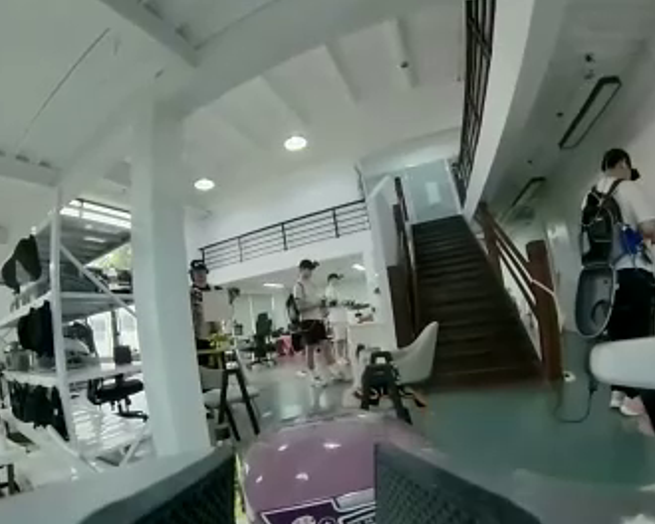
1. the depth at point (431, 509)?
0.06 meters.
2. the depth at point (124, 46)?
1.36 meters.
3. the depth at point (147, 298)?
1.40 meters.
